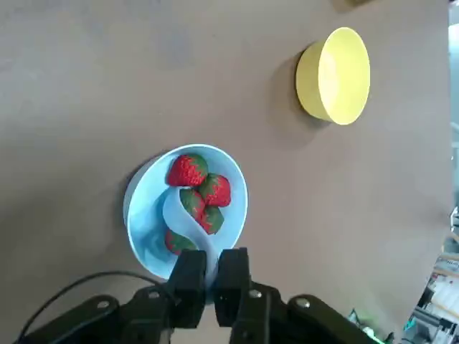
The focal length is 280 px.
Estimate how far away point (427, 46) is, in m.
0.605
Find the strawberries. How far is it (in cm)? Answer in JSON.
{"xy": [187, 170], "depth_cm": 24.3}
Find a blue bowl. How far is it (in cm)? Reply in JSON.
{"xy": [148, 208], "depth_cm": 25.4}
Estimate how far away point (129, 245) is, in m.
0.257
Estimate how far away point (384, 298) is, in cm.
64.7
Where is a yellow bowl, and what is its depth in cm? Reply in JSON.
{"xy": [309, 82], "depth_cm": 33.8}
